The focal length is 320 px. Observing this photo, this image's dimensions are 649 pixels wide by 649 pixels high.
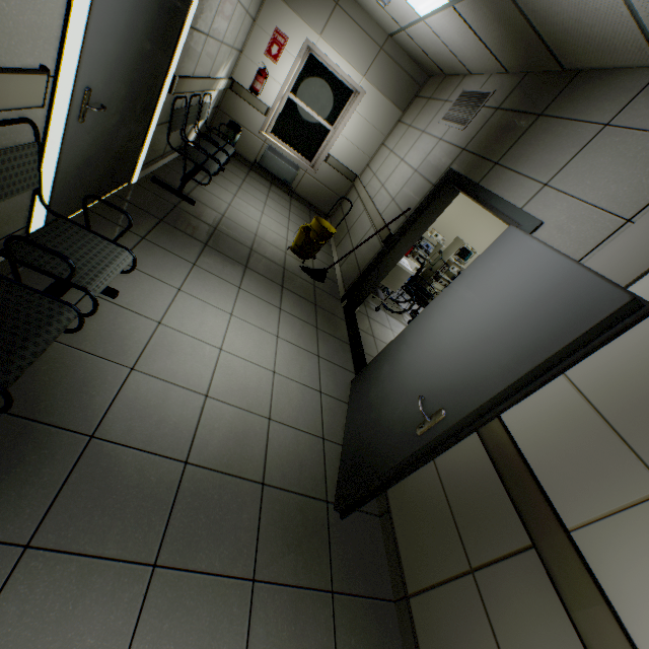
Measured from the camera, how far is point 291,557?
1.86 m

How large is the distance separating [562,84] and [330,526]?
412cm

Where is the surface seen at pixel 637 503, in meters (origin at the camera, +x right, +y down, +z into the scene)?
(1.31, 0.75, 1.35)

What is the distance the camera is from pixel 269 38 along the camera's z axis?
567 centimetres

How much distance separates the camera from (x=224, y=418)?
2240mm

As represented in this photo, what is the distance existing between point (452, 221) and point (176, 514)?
8.04m

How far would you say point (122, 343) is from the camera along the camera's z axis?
2178mm

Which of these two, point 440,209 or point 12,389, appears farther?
point 440,209

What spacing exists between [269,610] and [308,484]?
742mm

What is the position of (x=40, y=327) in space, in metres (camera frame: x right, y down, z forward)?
(-1.27, 0.01, 1.45)

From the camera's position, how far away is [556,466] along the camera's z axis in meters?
1.65

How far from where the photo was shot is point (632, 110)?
7.19 ft

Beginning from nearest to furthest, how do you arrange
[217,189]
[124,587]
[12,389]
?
[124,587]
[12,389]
[217,189]

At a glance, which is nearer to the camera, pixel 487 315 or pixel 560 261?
pixel 560 261

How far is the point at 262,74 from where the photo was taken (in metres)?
5.80

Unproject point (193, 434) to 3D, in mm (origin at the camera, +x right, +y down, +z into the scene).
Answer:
(-820, 687, 2025)

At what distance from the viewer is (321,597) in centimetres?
181

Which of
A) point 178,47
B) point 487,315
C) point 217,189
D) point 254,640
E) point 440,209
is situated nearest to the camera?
point 254,640

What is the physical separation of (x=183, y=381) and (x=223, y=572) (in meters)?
1.15

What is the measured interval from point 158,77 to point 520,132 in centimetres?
340

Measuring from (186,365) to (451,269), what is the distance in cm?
687

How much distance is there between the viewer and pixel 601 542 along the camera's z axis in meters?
1.39
